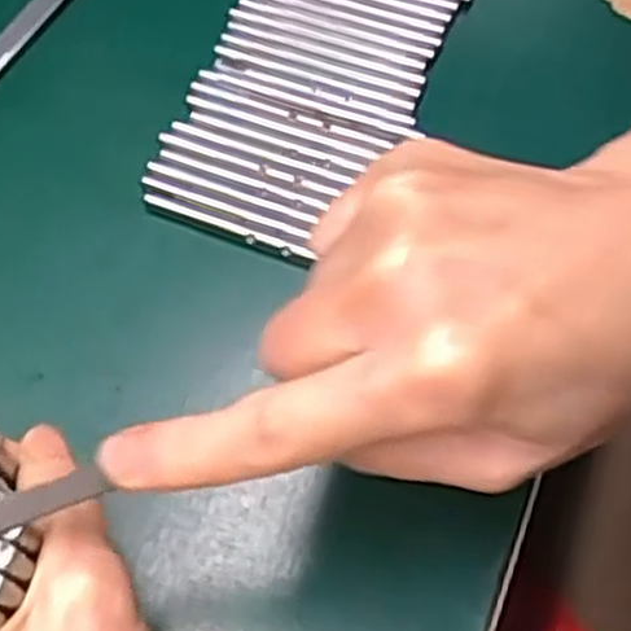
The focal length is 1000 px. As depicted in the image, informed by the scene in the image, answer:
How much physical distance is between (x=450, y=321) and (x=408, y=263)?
0.01 m

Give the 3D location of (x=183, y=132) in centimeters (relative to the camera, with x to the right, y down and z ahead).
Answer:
(-4.8, -6.6, 35.4)

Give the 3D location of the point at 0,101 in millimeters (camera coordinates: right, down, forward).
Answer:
(-118, -81, 363)

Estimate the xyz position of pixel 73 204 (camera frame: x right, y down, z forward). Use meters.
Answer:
(-0.086, -0.040, 0.346)

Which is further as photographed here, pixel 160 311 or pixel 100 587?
pixel 160 311

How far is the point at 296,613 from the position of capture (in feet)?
0.93

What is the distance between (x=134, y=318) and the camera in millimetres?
327

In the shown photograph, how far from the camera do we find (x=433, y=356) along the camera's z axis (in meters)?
0.19

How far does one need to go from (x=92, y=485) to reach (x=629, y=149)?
14.6cm

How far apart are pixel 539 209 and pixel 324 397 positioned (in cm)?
6.2

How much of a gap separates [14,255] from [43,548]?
14.1 cm

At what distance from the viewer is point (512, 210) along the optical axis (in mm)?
212

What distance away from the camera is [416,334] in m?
0.19

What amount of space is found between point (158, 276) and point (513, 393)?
0.17 m

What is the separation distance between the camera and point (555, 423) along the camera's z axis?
20.5 cm

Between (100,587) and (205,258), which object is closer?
(100,587)

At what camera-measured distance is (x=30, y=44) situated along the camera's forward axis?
1.222 ft

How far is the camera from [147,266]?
13.14 inches

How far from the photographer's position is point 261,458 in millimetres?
202

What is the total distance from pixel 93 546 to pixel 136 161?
6.43 inches
